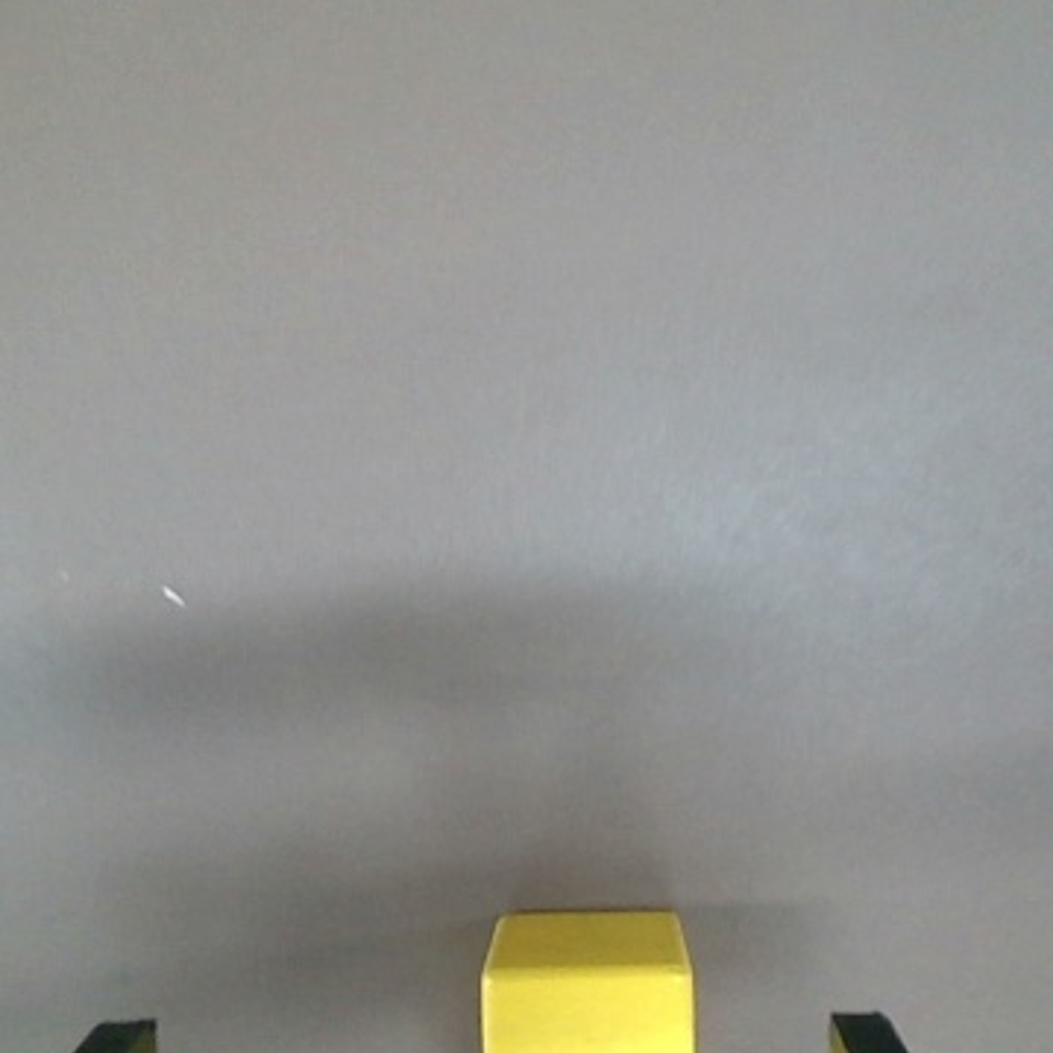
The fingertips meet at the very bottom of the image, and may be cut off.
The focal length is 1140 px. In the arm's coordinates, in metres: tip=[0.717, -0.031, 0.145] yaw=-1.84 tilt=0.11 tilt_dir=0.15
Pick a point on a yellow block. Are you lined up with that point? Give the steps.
Yellow block: pixel (585, 992)
Where the gripper would land: (549, 837)
Gap right in the image ≈ 0.010 m
Gap up in the image ≈ -0.026 m
Image right, in the arm's axes = (cos(yaw), sin(yaw)) = (cos(-1.84), sin(-1.84)) = (-0.266, -0.964)
Image up, in the arm's axes = (-sin(yaw), cos(yaw)) = (0.964, -0.266)
Move = gap right * image right + gap up * image up = 0.010 * (-0.266, -0.964) + (-0.026) * (0.964, -0.266) = (-0.028, -0.003) m
New position = tip + move = (0.717, -0.031) + (-0.028, -0.003) = (0.689, -0.034) m
Distance to move = sqrt((-0.028)^2 + (-0.003)^2) = 0.028 m
Lined up (within 0.02 m)? 0.028 >= 0.02, so no
